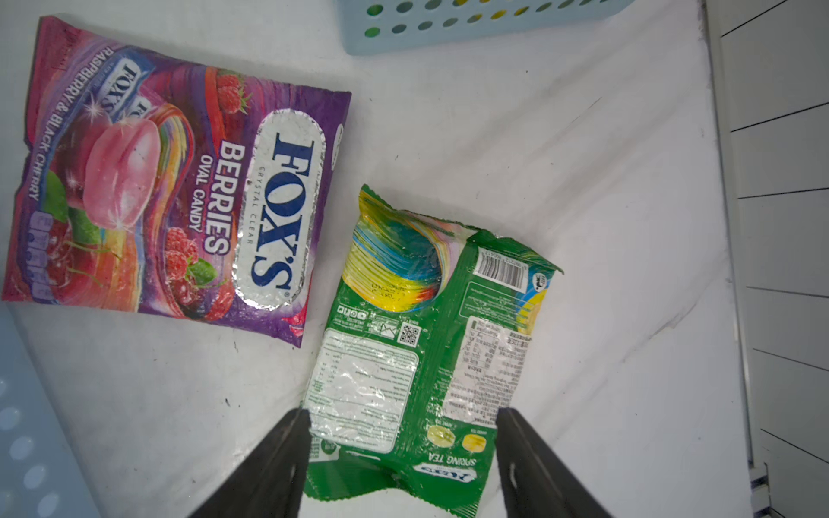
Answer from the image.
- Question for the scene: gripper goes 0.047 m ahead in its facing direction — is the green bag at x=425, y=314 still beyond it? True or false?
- true
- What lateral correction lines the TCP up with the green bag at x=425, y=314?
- For the green bag at x=425, y=314: 0.012 m to the right.
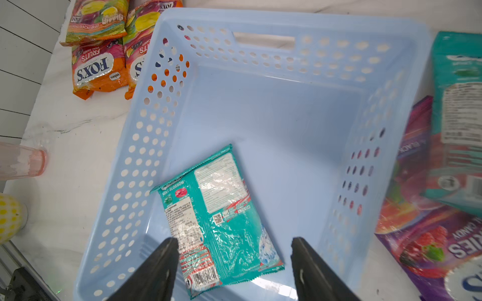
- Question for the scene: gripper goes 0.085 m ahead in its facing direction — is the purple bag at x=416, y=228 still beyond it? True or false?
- false
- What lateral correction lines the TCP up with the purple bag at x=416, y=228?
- For the purple bag at x=416, y=228: 0.169 m to the right.
